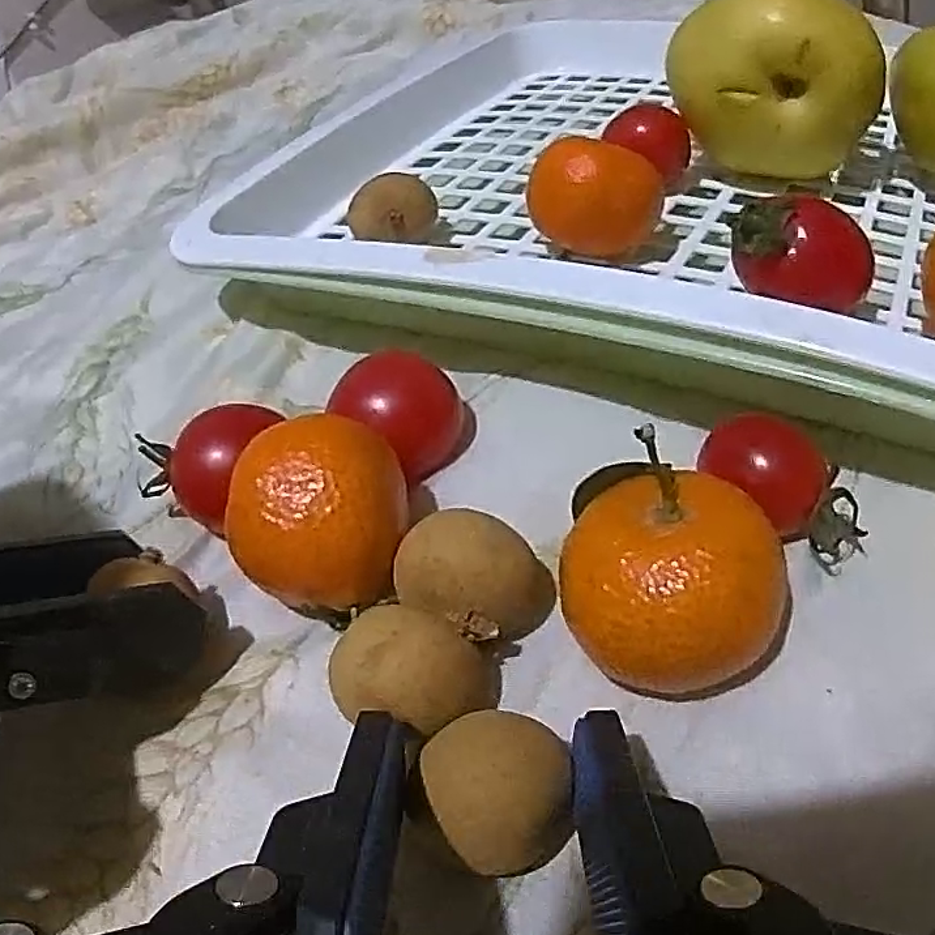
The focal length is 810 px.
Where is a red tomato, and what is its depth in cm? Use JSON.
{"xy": [401, 396], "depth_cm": 17.3}
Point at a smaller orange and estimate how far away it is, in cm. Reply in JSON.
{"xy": [597, 196], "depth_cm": 19.5}
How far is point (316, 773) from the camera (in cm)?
13.5
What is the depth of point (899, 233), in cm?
21.4
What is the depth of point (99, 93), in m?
0.409
